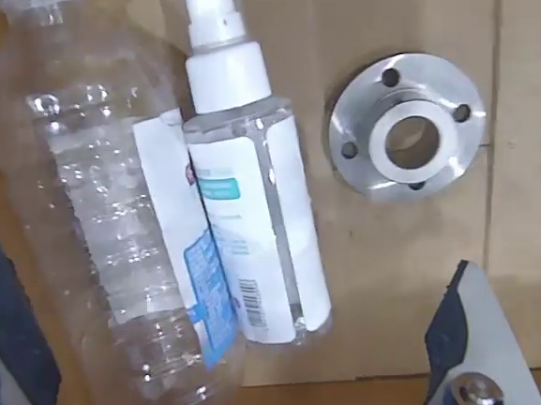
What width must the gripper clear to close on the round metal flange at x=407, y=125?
approximately 6.0 cm
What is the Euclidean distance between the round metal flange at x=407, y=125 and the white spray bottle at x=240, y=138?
approximately 7.5 cm
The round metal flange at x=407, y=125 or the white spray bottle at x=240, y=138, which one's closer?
the white spray bottle
